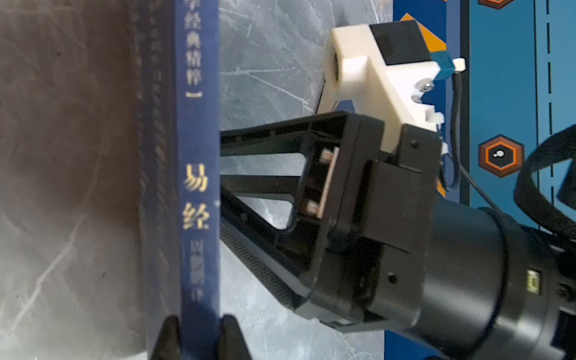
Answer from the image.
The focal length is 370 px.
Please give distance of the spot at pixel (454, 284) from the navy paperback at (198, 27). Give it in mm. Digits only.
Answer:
134
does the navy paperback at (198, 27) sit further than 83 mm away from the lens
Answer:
No.
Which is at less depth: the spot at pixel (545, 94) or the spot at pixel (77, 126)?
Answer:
spot at pixel (77, 126)
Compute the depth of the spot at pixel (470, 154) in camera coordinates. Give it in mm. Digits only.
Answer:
537
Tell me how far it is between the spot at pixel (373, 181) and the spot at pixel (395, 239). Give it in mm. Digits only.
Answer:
19
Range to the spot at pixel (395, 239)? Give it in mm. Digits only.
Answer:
141
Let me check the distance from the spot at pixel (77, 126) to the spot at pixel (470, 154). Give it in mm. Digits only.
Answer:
498
